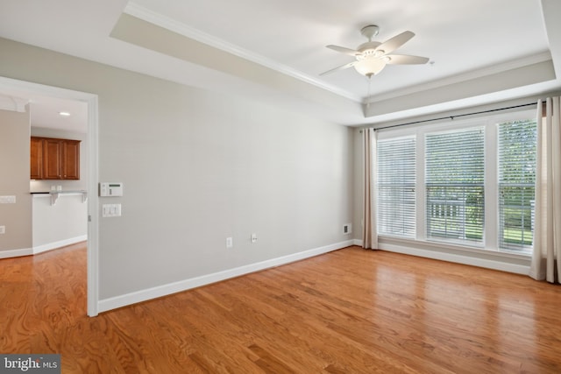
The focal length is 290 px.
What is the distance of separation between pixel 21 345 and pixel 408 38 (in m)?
3.96

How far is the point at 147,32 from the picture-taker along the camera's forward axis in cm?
254

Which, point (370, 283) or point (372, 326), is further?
point (370, 283)

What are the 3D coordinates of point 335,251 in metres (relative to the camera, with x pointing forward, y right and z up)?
(5.46, 1.05, -1.24)

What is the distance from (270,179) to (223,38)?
2.09 meters

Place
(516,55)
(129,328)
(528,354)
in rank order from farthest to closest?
1. (516,55)
2. (129,328)
3. (528,354)

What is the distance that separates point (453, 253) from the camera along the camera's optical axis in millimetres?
4715

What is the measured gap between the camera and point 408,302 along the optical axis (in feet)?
10.2

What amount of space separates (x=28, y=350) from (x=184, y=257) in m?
1.55

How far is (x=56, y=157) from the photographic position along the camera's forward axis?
7473 millimetres

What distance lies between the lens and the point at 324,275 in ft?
13.3

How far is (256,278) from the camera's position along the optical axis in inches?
153

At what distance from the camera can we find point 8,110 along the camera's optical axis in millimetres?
5000

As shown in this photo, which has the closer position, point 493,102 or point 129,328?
point 129,328

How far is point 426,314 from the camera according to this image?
111 inches

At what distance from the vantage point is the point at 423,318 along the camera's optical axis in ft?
8.96

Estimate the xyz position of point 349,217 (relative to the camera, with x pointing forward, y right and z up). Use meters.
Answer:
(5.94, 1.43, -0.64)

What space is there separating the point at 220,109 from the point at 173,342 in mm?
2750

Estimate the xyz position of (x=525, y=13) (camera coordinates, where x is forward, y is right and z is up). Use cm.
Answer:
(255, 219, 155)

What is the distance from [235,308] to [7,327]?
78.9 inches

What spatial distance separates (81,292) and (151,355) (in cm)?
190

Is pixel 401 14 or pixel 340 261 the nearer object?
pixel 401 14

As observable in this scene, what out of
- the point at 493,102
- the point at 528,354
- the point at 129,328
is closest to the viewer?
the point at 528,354
